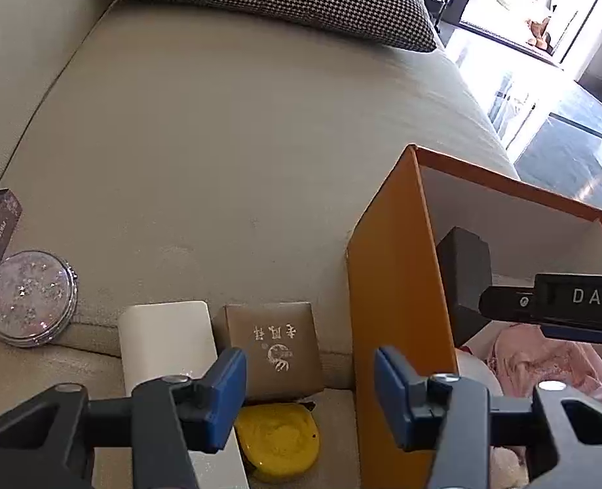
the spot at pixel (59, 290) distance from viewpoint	30.7 cm
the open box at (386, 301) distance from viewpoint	31.9 cm
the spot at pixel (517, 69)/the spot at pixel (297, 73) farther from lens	the spot at pixel (517, 69)
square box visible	yes
